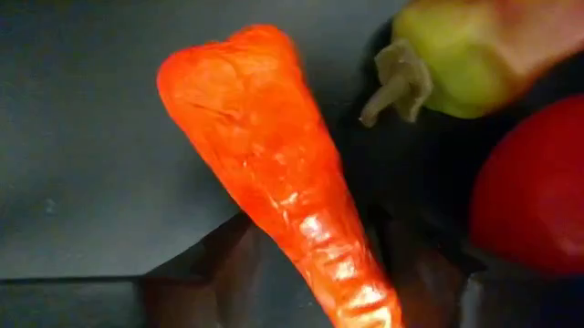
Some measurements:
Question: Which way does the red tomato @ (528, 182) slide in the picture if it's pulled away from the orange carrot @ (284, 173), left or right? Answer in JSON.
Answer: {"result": "right"}

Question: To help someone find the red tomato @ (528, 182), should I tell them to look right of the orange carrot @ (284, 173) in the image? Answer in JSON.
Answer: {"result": "yes"}

